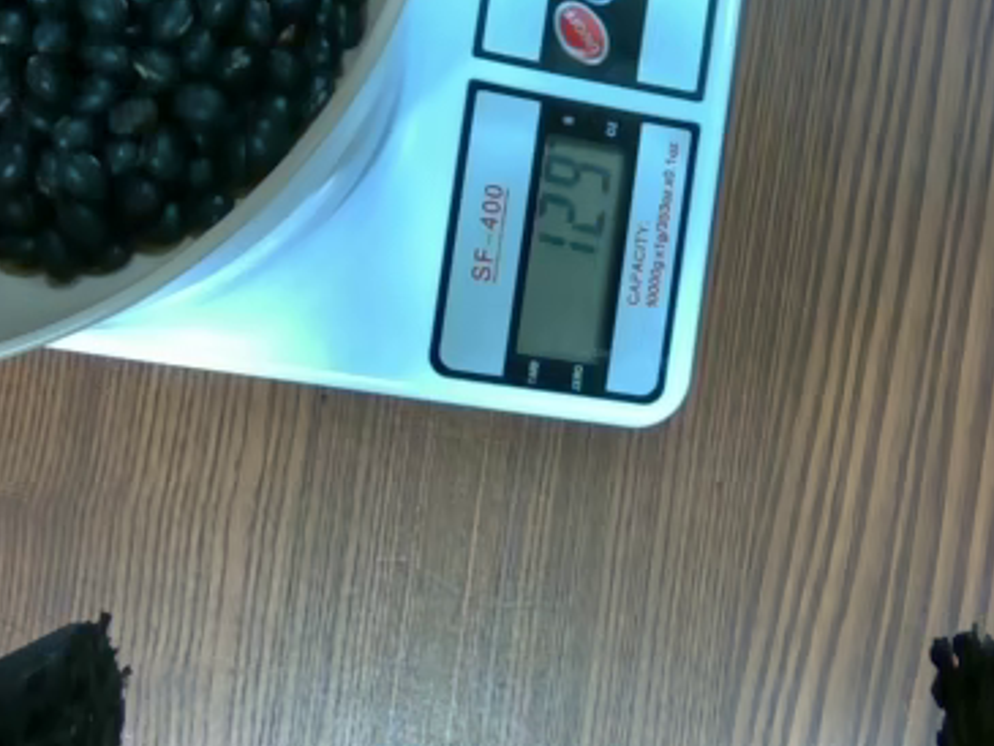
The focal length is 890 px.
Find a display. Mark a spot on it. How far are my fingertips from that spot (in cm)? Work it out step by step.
Where the fingertips would meet: pixel (546, 677), depth ≈ 9.5 cm
Display: pixel (570, 262), depth ≈ 20.4 cm
Forward = object depth − fingertip depth = 20.4 − 9.5 = 10.9 cm
Right of the fingertips ≈ 0.5 cm
Down from the fingertips ≈ -5.7 cm
Distance = √(forward² + right² + down²) = √(10.9² + 0.5² + (-5.7)²) = 12.3 cm
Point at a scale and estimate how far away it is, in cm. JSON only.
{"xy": [491, 281], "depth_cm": 20.2}
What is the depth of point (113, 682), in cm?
9.3
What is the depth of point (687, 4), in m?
0.208
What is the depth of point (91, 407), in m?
0.216
